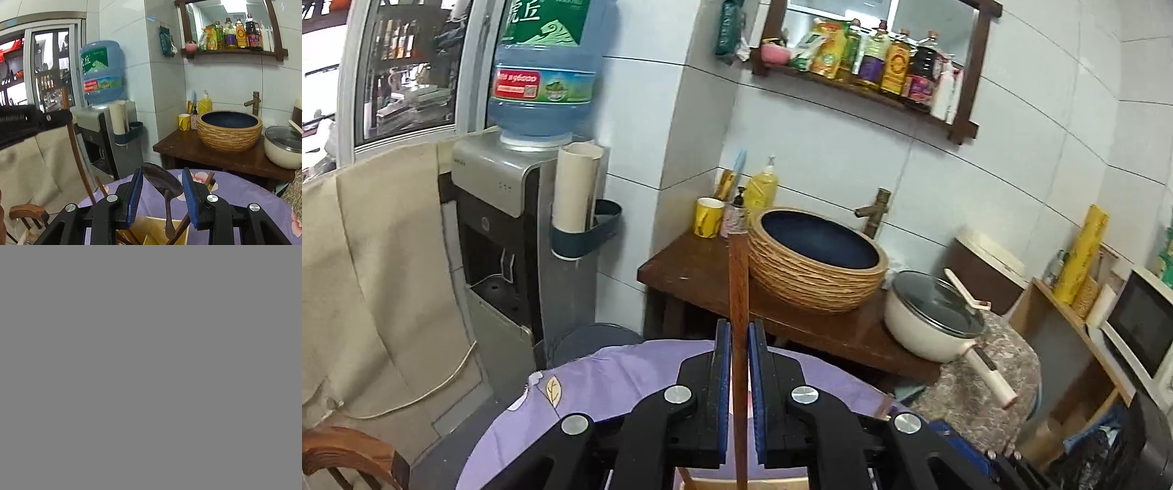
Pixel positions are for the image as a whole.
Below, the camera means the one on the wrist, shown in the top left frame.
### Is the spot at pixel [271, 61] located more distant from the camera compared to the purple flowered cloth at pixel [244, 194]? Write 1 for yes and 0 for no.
1

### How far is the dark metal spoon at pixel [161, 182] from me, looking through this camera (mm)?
About 116 millimetres

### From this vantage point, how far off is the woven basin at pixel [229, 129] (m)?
About 0.567 metres

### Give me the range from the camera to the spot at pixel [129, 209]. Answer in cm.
About 7.2 centimetres

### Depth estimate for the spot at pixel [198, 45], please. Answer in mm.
About 854 millimetres

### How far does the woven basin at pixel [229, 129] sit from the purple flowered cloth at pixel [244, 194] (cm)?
About 29.9 centimetres

